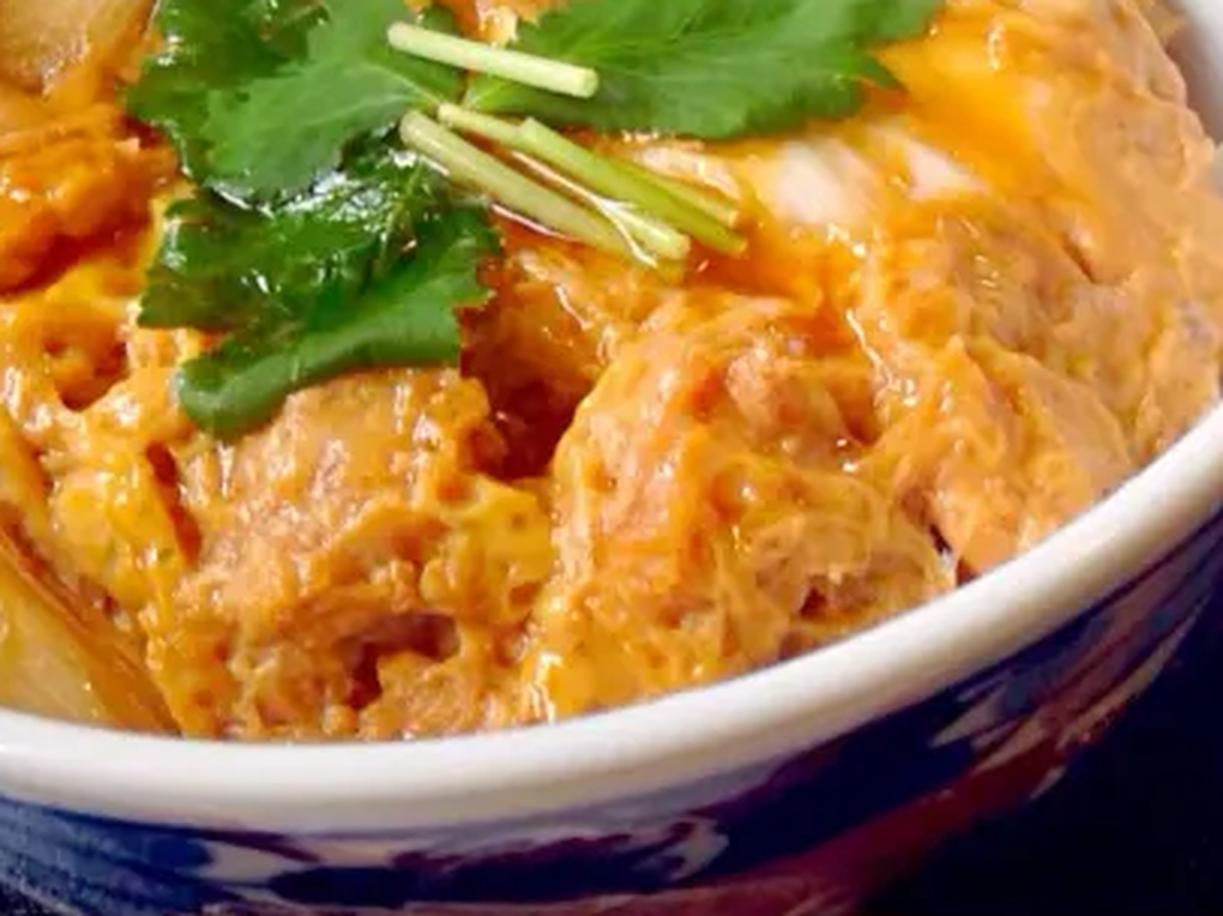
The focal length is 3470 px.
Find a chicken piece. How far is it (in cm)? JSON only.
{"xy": [715, 510], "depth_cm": 27.6}
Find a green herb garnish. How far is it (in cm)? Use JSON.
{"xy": [480, 125], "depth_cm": 30.4}
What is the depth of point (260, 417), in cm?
28.8
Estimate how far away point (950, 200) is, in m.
0.298
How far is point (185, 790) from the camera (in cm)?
24.5
